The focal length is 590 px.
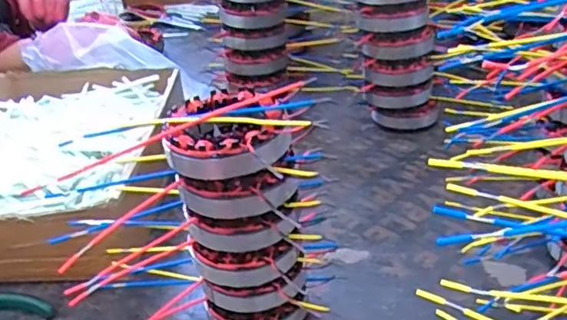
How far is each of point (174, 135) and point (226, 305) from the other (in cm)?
15.1

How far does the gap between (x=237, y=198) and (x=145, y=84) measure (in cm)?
41.3

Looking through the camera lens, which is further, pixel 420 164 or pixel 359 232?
pixel 420 164

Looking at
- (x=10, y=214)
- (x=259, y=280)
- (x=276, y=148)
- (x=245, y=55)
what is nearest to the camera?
(x=276, y=148)

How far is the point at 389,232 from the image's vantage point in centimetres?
59.8

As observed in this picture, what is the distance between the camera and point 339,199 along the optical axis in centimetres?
64.7

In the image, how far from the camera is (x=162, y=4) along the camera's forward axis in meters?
1.243

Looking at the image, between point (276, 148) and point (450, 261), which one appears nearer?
point (276, 148)

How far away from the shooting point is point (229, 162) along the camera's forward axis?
0.380m

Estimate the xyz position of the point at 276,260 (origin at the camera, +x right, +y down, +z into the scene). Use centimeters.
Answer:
(-0.5, 7.4, 43.7)

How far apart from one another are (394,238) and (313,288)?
11.3 cm

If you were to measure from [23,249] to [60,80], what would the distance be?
0.325m

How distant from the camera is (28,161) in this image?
0.585 metres

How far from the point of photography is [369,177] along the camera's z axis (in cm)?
68.5

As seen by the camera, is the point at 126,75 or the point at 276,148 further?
the point at 126,75

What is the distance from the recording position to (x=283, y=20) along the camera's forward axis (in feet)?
2.496

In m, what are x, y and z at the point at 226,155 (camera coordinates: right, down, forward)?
(-0.036, -0.003, 0.375)

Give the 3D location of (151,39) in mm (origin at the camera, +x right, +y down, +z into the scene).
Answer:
(-226, -206, 1017)

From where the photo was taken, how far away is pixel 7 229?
520 mm

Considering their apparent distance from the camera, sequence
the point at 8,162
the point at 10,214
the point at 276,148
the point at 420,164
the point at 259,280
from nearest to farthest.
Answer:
1. the point at 276,148
2. the point at 259,280
3. the point at 10,214
4. the point at 8,162
5. the point at 420,164

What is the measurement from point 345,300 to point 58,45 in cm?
53.4

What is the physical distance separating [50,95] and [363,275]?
482mm

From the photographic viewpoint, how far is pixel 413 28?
2.312 ft
